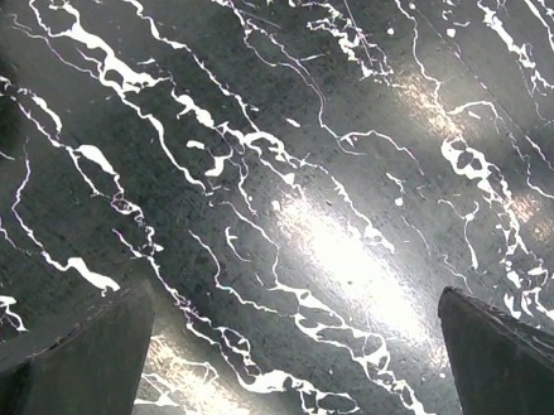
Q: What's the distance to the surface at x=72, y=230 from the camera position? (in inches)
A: Roughly 12.7 in from the viewpoint.
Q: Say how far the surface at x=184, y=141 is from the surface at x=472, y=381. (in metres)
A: I get 0.262 m.
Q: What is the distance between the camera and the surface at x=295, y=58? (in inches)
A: 13.9 in, roughly.
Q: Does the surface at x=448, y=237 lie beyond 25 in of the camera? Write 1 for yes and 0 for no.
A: 0
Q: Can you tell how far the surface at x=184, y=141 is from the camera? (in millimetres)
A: Its depth is about 339 mm.
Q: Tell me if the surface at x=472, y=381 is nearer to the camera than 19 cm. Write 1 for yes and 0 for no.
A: 1
